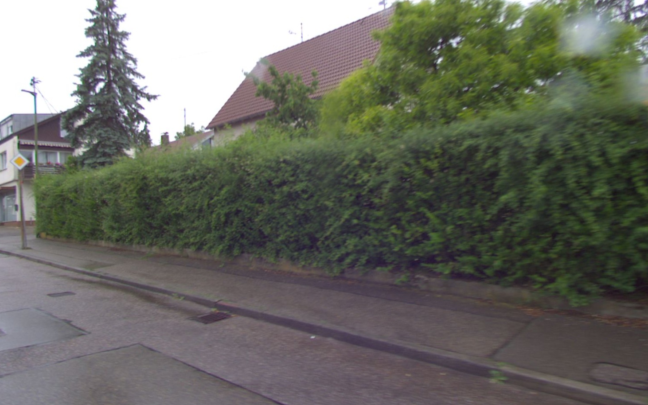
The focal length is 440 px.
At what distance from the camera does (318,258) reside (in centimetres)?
785

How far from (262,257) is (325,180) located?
7.67ft

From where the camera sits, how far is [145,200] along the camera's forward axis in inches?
442

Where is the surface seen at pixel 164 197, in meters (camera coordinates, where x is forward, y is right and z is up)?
(10.66, -3.94, 0.12)

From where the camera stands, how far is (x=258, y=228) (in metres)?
8.61

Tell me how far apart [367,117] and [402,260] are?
2842 millimetres

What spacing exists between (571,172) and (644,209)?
750 mm

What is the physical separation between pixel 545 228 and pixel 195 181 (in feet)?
22.6

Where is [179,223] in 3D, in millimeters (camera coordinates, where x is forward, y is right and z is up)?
(10476, -3498, -507)

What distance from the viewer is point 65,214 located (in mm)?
15292

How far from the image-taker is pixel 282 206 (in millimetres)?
8142

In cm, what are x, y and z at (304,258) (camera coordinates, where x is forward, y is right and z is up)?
(803, -37, -98)

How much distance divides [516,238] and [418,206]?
1309mm

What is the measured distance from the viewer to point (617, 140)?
4884mm

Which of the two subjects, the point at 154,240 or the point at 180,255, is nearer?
the point at 180,255

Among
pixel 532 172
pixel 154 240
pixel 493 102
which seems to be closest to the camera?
pixel 532 172

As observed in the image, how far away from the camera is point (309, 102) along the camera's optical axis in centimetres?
1256

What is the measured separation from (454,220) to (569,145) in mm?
1650

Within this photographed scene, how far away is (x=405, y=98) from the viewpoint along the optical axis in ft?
27.0

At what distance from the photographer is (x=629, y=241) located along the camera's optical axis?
4.92 m

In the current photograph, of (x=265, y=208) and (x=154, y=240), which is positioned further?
(x=154, y=240)

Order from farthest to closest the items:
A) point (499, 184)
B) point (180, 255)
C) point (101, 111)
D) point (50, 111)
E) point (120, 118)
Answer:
point (50, 111)
point (120, 118)
point (101, 111)
point (180, 255)
point (499, 184)

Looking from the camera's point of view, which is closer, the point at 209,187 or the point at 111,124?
the point at 209,187
